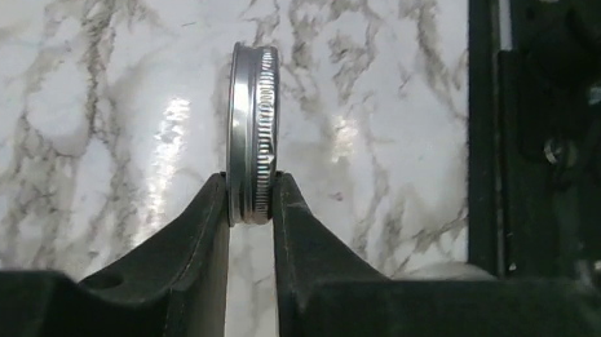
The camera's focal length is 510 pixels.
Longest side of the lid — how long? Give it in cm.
It measures roughly 4.7 centimetres.
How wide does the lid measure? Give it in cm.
1.2 centimetres wide.
